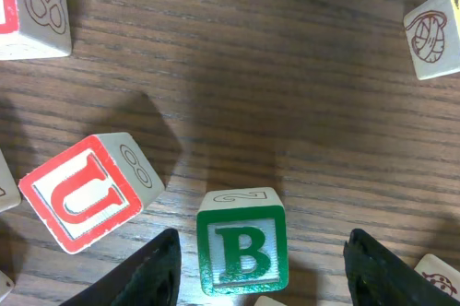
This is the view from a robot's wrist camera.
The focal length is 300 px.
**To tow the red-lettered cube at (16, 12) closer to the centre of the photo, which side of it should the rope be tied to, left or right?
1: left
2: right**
2

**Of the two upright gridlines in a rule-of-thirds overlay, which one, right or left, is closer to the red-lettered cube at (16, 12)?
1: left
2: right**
1

